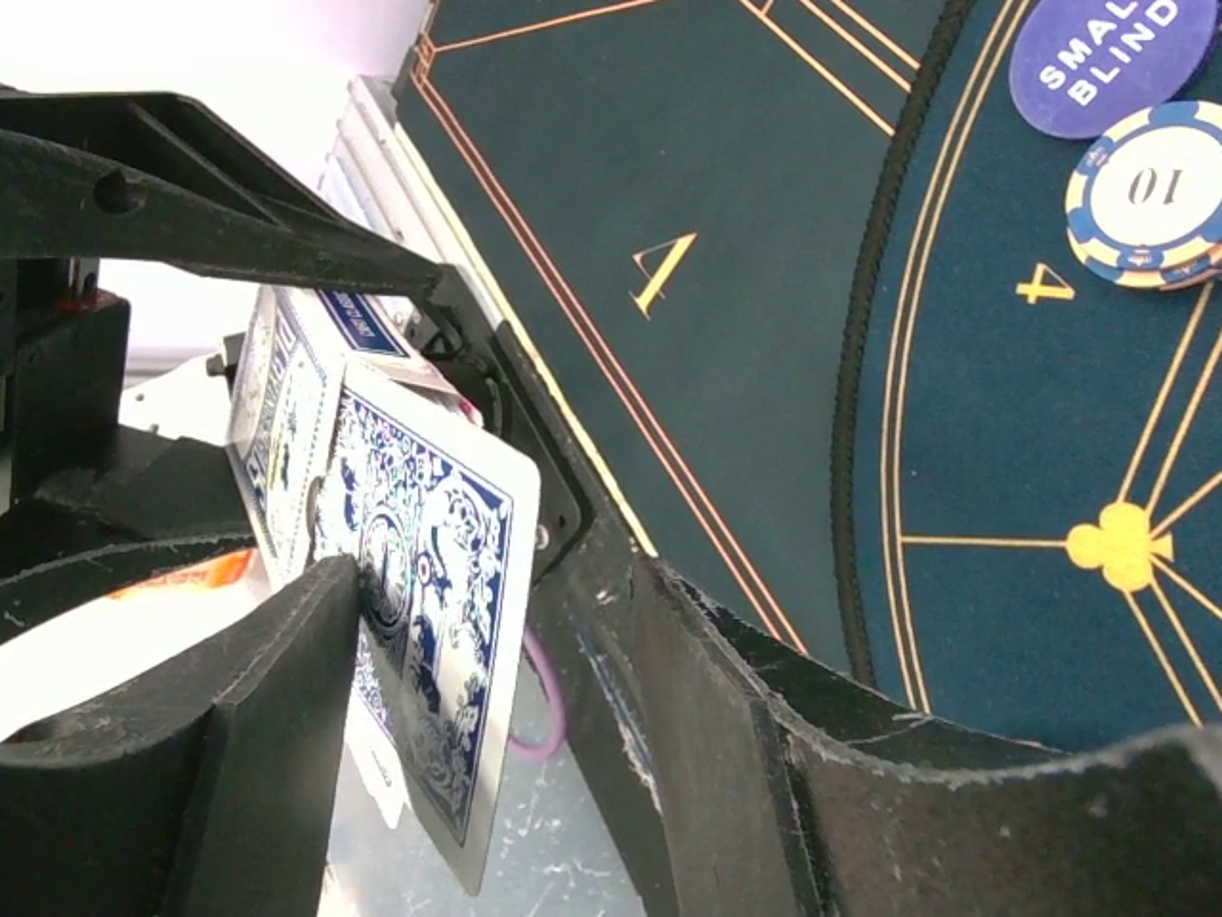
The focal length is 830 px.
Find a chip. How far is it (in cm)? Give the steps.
Position in the image: (1169, 176)
Opposite edges: (1140, 114), (1189, 262)
Size in the image = √((1189 - 1140)² + (262 - 114)²) = 156 px
Actual size ≈ 3.9 cm
Depth = focal length · actual size / size in the image = 830 · 3.9 / 156 = 20.8 cm
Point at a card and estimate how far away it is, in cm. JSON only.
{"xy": [428, 491], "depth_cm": 13.1}
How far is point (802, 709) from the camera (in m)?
0.079
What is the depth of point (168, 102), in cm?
19.5
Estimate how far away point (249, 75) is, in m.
0.576
